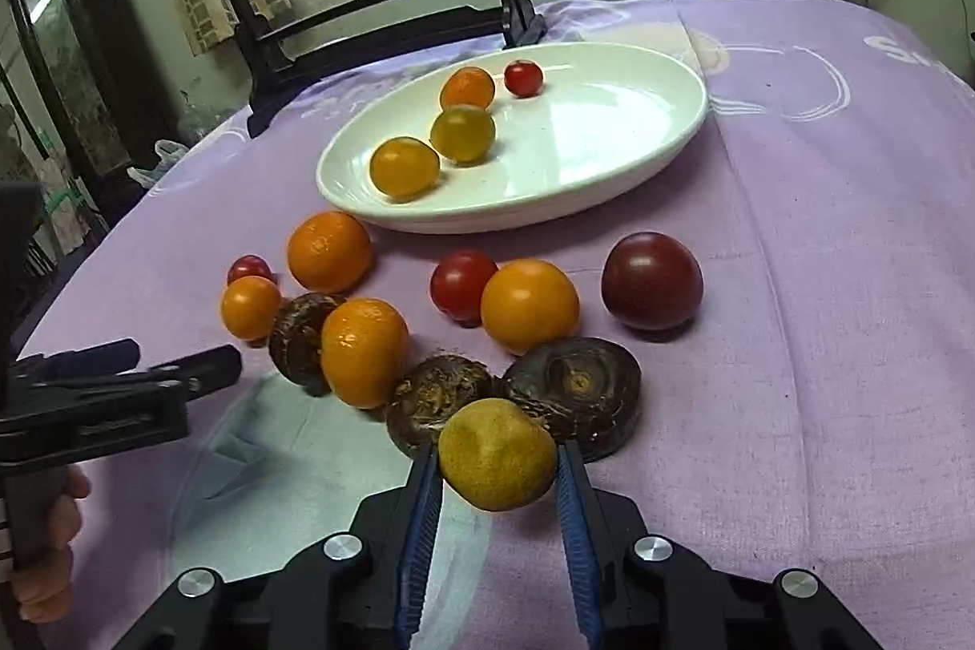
Question: In a horizontally flipped copy of this photo, is the dark maroon tomato near column 651, row 282 to the left or right of the small dull-yellow rough-skinned fruit near column 497, row 464?
Answer: Left.

Question: With the gripper at the image centre, which of its sides is less likely to bump the white oval ceramic dish near column 658, row 106, left or right?
Answer: Left.

Question: Suppose a sheet of paper hides the photo's right half. Would most of the white oval ceramic dish near column 658, row 106 be hidden?
Answer: Yes.

Question: To guard the small dull-yellow rough-skinned fruit near column 497, row 464 against a sideways collision with the dark maroon tomato near column 651, row 282, on which side of the small dull-yellow rough-skinned fruit near column 497, row 464 should a bumper go, left or right?
Answer: Right.

Question: Moving straight from the camera at a steady speed, which of the dark maroon tomato near column 651, row 282 or the small dull-yellow rough-skinned fruit near column 497, row 464 would be reached sooner?
Answer: The small dull-yellow rough-skinned fruit.

Question: Which of the dark maroon tomato near column 651, row 282 or the small dull-yellow rough-skinned fruit near column 497, row 464 leaves more empty space between itself and the bottom of the image?
Answer: The dark maroon tomato.

